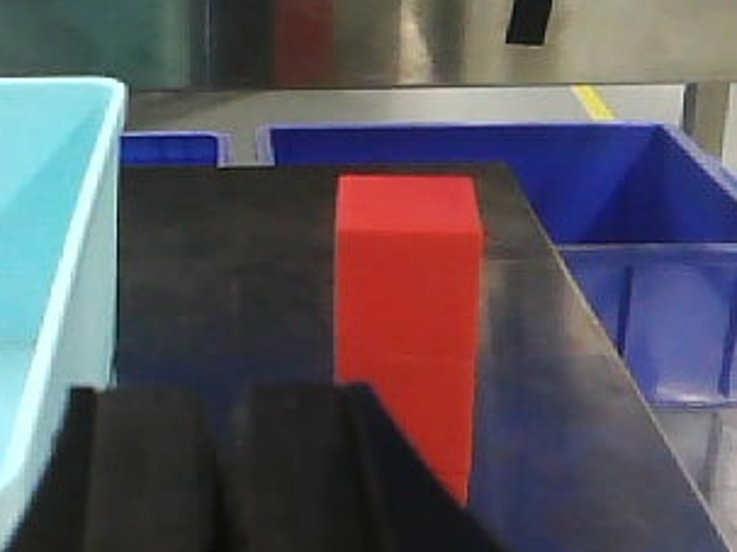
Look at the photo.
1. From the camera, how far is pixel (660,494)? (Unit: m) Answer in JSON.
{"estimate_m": 0.387}
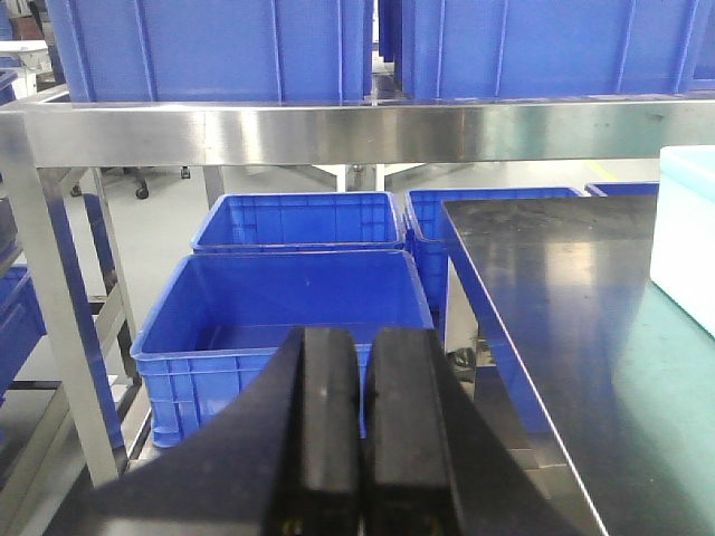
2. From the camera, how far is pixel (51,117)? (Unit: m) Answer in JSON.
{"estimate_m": 0.553}
